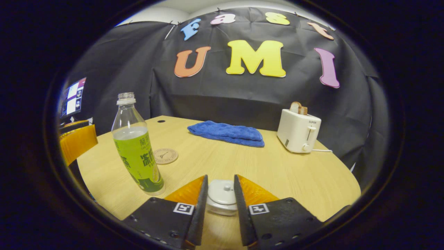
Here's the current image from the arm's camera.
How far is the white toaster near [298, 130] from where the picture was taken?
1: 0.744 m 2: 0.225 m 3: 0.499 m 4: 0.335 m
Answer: 4
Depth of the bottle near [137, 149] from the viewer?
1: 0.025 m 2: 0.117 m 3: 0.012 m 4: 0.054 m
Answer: 2
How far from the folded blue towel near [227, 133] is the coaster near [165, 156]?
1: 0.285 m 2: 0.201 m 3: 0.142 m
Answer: 1
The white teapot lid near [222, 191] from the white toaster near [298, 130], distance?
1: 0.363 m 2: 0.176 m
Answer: 1
